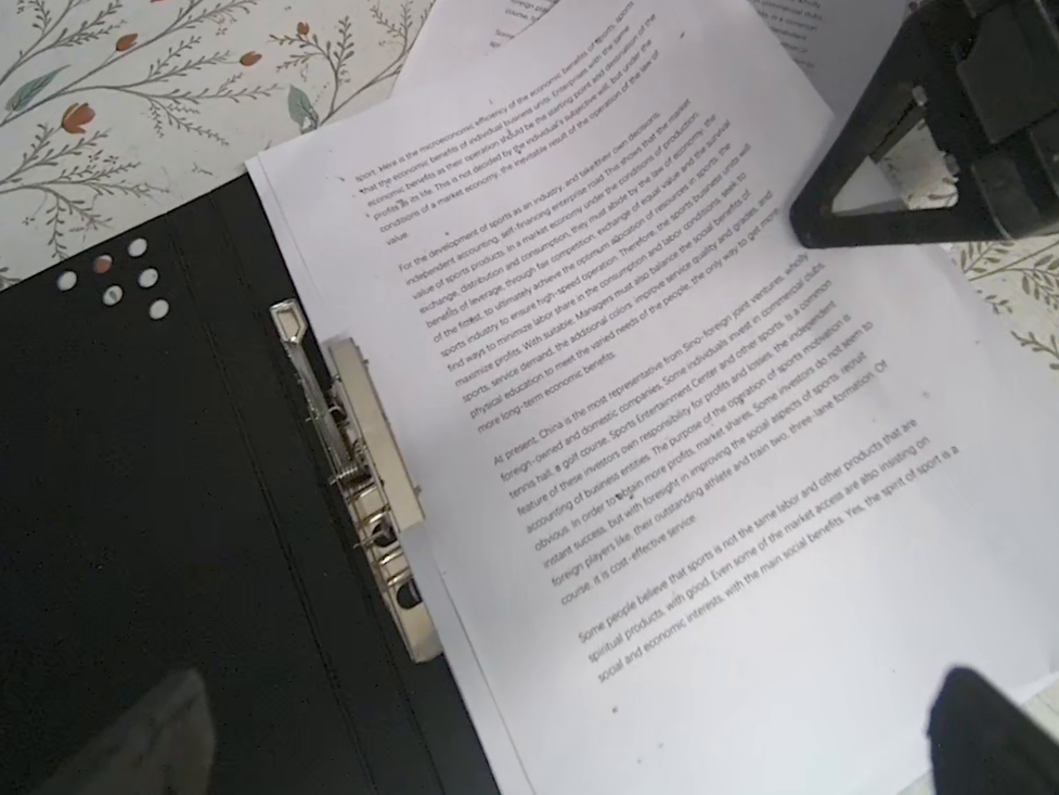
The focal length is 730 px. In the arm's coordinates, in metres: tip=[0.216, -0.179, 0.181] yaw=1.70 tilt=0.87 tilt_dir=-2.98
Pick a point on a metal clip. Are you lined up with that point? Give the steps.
Metal clip: pixel (369, 456)
Going straight down, the gripper lands at: (578, 665)
Error right in the image ≈ -0.073 m
Error up in the image ≈ 0.063 m
Image right, in the arm's axes = (cos(yaw), sin(yaw)) = (cos(1.70), sin(1.70)) = (-0.129, 0.992)
Image up, in the arm's axes = (-sin(yaw), cos(yaw)) = (-0.992, -0.129)
Move = error right · image right + error up · image up = -0.073 · (-0.129, 0.992) + 0.063 · (-0.992, -0.129) = (-0.053, -0.081) m
Goal = tip + move = (0.216, -0.179) + (-0.053, -0.081) = (0.163, -0.260) m
Distance to move = √((-0.053)² + (-0.081)²) = 0.097 m
Lined up (within 0.02 m)? 0.097 ≥ 0.02, so no
